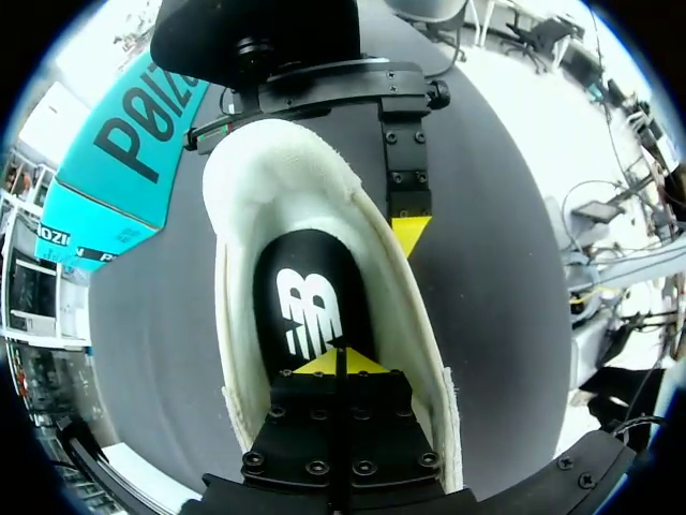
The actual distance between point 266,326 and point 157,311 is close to 18 cm.
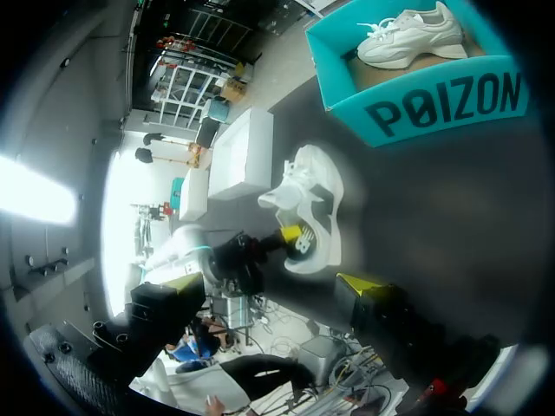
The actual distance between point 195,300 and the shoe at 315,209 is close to 31 cm.
